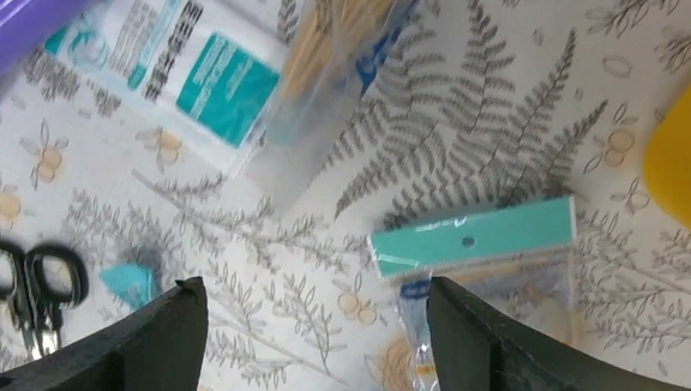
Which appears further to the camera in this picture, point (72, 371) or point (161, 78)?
point (161, 78)

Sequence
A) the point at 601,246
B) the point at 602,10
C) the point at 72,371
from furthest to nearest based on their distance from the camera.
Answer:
the point at 601,246 > the point at 602,10 > the point at 72,371

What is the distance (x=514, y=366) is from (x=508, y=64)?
139mm

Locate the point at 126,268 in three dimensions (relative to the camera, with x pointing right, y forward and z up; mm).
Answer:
(-98, 226, -33)

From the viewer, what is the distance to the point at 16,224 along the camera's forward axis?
0.243m

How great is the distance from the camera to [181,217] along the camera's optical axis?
23.0 cm

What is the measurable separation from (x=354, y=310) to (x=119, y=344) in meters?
0.149

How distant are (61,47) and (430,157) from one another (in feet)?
0.520

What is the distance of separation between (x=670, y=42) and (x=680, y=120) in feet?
0.095

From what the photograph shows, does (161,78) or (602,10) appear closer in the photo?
(602,10)

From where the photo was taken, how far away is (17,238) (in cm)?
24.5

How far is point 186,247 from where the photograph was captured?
0.233m

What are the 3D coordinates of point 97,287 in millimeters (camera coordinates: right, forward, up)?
(-122, 246, -45)

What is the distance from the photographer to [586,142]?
19.9cm

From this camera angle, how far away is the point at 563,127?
0.199 m

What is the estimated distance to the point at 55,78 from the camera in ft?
0.724

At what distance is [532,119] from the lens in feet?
0.654

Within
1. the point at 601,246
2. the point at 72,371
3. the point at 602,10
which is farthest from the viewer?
the point at 601,246

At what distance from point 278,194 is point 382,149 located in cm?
4.8

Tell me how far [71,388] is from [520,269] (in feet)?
0.583

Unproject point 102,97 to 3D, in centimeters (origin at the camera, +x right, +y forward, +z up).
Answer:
(-10.5, 22.0, 4.2)

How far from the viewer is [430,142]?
207mm
